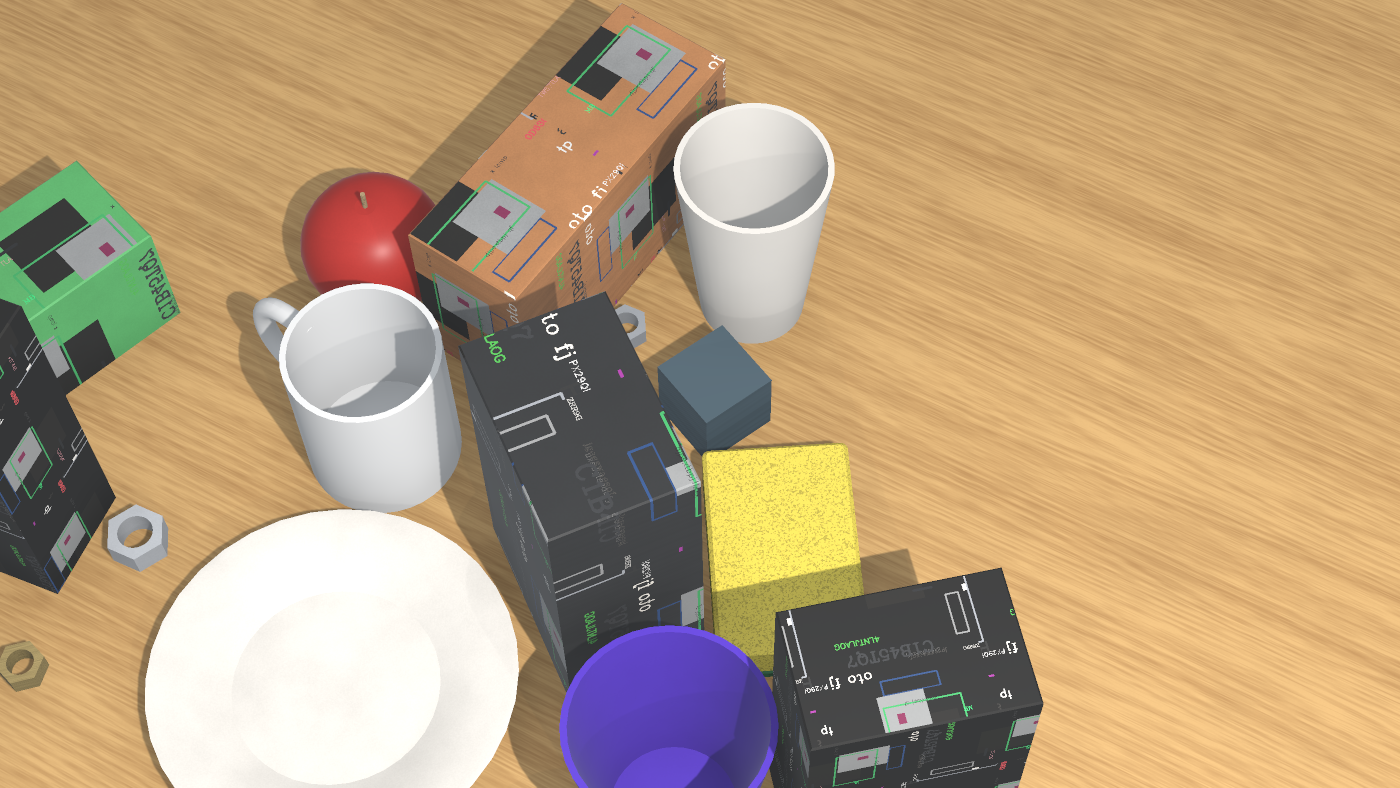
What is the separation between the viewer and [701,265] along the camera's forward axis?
1109 mm

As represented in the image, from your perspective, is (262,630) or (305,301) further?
(305,301)

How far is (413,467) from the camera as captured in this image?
108.6 centimetres

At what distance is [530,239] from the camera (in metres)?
1.08

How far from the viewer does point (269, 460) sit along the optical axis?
113.0cm

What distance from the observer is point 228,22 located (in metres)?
1.27

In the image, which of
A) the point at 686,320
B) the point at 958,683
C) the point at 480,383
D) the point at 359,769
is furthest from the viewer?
the point at 686,320

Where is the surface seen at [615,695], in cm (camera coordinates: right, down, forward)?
(-3.7, 13.0, 99.5)

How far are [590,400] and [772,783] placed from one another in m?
0.21

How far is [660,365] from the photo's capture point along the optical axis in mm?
1109

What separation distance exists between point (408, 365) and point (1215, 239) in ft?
1.38

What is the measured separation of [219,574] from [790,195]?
1.084ft

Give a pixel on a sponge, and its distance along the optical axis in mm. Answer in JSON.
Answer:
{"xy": [777, 538], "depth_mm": 1073}

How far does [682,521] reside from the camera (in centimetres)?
95.2

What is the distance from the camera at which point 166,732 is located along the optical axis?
1.04 m

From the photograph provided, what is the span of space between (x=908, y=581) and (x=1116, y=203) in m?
0.25

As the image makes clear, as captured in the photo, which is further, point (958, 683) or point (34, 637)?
point (34, 637)

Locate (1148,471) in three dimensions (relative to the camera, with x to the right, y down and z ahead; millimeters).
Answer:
(219, 38, 1121)
